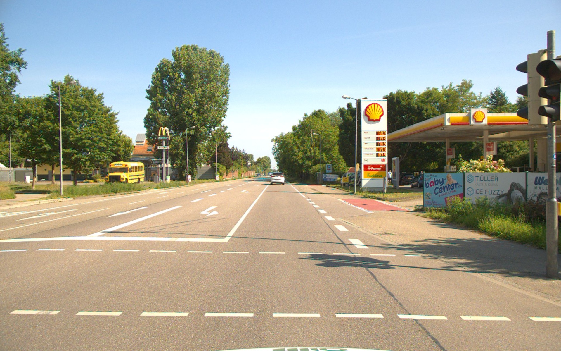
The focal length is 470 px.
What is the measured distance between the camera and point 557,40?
24.5 feet

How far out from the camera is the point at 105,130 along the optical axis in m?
41.7

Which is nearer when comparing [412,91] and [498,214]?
[498,214]

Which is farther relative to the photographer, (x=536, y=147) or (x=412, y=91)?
(x=412, y=91)

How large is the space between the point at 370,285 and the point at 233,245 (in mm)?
4171

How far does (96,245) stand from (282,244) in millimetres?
3885

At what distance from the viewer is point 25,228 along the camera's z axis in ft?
44.5

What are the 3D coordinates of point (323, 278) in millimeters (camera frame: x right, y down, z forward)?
(566, 1470, 6925)

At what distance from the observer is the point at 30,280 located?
254 inches

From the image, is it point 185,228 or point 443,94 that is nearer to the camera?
point 185,228

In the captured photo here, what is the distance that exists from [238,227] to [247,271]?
19.5 ft

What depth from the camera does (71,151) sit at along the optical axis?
40.1 metres

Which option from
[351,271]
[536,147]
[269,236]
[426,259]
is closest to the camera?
[351,271]

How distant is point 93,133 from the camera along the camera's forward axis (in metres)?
40.8

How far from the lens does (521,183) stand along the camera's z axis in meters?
17.2

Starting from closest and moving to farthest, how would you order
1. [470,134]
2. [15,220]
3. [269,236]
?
1. [269,236]
2. [15,220]
3. [470,134]

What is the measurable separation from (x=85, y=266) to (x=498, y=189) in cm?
1534

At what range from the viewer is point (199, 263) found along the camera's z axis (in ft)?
25.9

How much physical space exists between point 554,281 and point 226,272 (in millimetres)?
4916

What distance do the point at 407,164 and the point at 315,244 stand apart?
2714 inches

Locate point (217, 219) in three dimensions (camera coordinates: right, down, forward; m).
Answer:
(-2.20, 1.44, 15.41)

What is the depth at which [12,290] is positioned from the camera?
5999 millimetres

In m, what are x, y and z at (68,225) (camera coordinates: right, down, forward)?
(-6.42, 1.50, 13.97)
